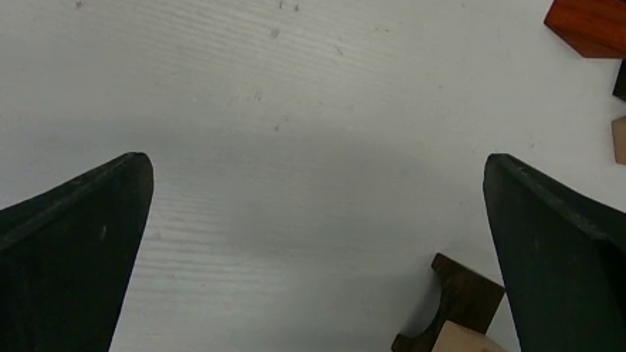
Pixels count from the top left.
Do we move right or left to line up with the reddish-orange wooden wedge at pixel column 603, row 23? Right
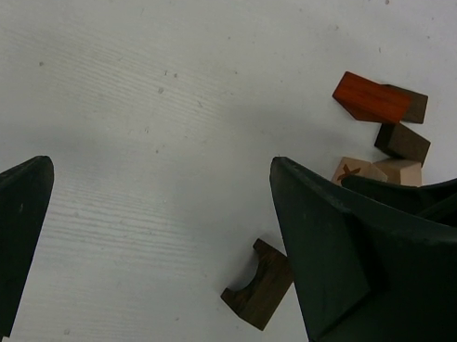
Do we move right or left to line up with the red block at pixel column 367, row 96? Right
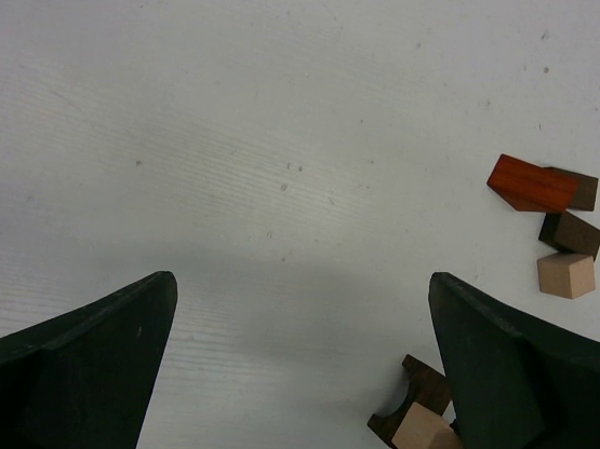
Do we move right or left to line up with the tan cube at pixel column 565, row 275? Right
